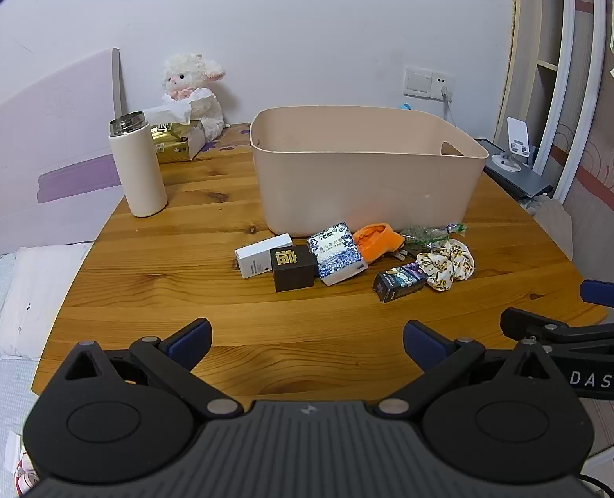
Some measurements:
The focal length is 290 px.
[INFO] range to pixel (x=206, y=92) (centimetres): 56.2
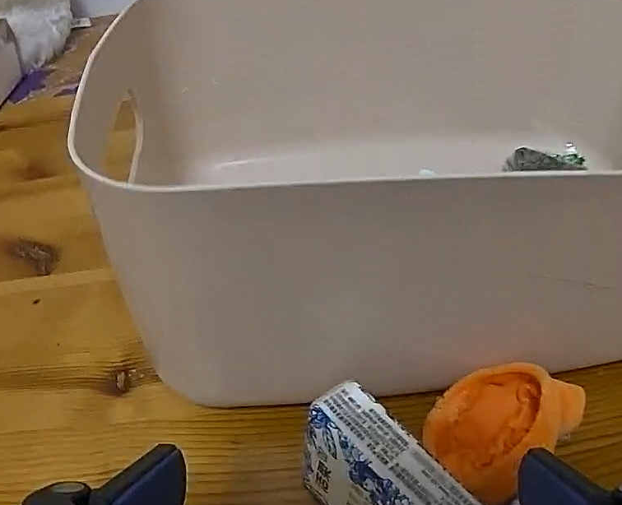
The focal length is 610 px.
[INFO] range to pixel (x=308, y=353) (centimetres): 20.4
